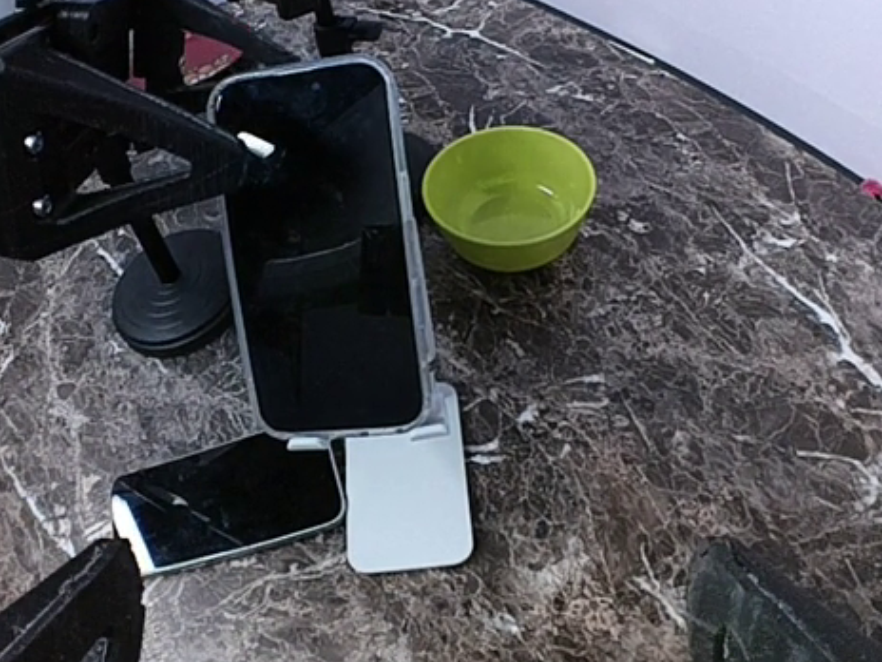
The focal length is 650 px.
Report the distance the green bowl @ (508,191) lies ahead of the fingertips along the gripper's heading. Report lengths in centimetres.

37.8

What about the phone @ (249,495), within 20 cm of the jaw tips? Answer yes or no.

no

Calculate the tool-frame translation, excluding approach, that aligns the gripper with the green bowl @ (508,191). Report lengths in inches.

2.7 to the right and 2.8 down

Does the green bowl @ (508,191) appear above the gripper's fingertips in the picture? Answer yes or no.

yes

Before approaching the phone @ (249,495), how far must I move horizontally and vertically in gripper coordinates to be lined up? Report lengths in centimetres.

9.3 to the left and 18.6 down

